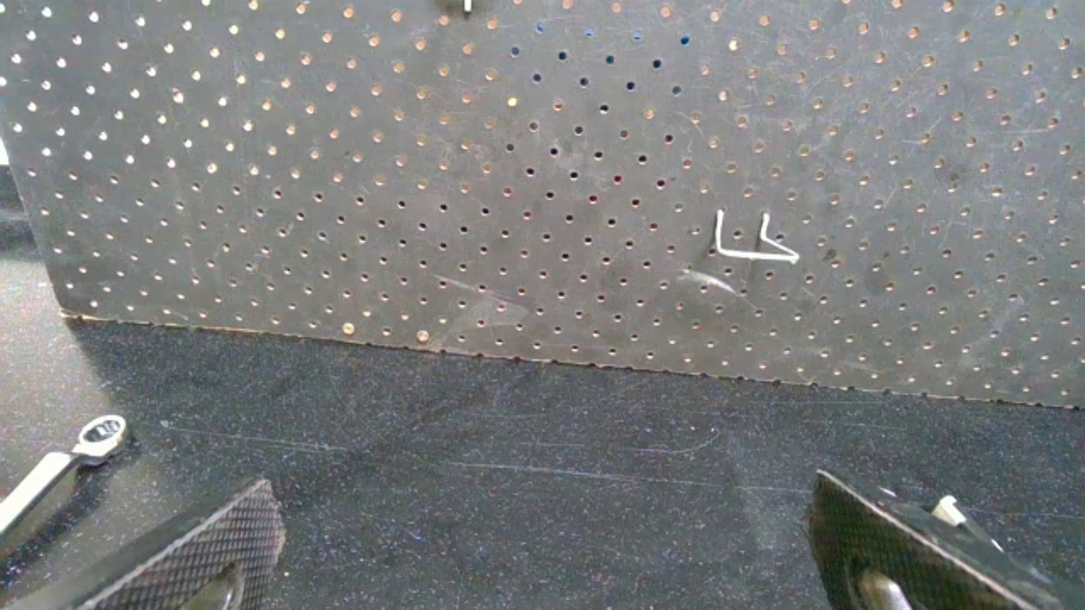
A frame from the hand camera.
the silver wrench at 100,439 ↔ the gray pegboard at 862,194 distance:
45 cm.
